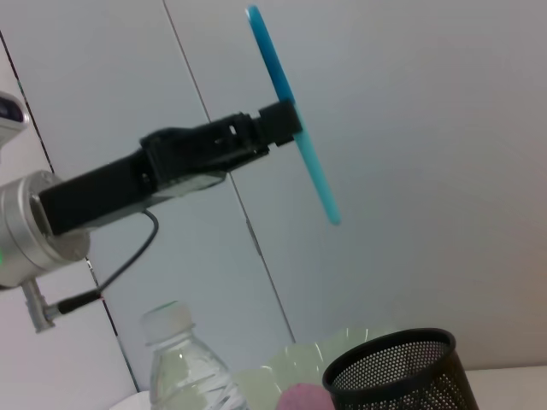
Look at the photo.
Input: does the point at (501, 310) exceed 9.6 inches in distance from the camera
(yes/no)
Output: yes
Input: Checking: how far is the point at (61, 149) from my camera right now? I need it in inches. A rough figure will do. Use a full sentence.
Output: The camera is separated from the point at (61, 149) by 34 inches.
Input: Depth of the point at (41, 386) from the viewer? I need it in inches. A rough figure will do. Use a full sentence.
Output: The camera is separated from the point at (41, 386) by 31 inches.
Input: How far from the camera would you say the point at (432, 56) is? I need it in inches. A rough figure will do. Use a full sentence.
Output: The range from the camera to the point at (432, 56) is 18 inches.
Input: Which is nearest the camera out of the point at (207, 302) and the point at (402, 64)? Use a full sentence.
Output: The point at (207, 302) and the point at (402, 64) differ in depth, and the closer of them is the point at (402, 64).
